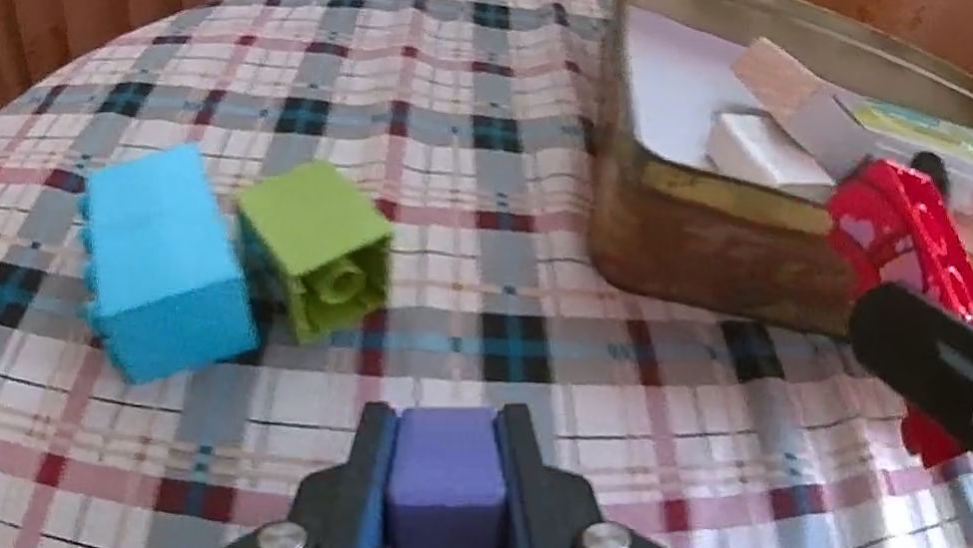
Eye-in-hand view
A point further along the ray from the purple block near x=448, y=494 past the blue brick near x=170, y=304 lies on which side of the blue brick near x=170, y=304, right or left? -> left
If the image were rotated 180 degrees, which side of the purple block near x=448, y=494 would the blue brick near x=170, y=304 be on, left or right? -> right
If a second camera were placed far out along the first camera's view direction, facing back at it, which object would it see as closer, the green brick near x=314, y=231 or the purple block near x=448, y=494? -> the green brick
